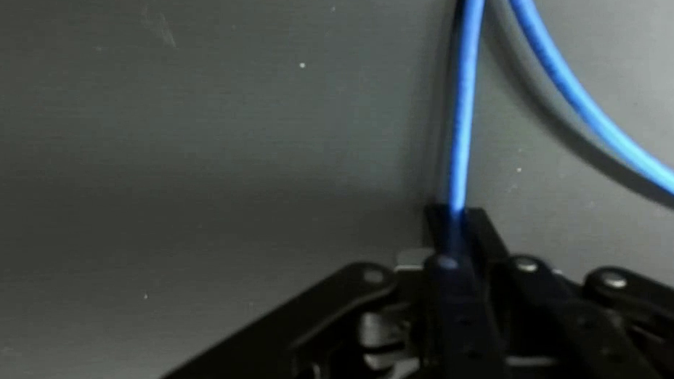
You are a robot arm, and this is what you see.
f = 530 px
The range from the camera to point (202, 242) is 18 centimetres.
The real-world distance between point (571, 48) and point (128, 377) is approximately 18 centimetres.
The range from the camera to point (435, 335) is 10 centimetres.
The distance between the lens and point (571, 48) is 16 centimetres.
